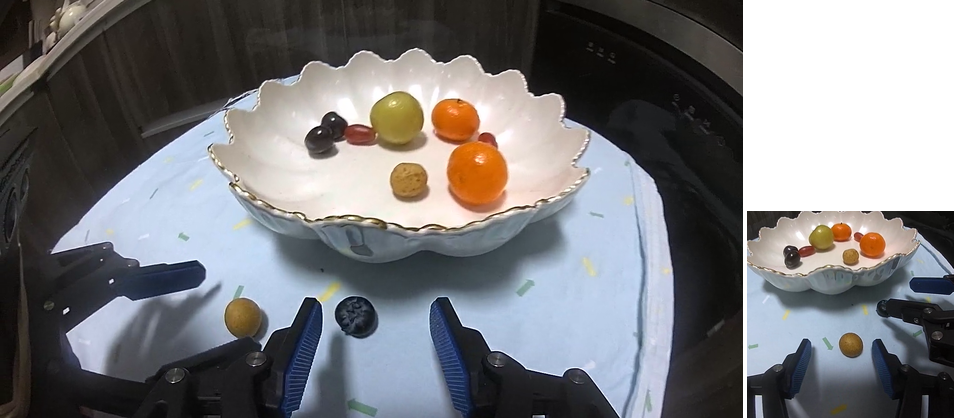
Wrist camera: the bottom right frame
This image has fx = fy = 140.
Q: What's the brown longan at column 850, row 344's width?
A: Approx. 2.2 cm
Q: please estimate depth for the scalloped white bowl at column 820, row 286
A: Approx. 12.9 cm
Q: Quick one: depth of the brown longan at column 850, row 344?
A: Approx. 11.9 cm
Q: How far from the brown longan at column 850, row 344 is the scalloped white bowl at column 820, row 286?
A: Approx. 6.1 cm
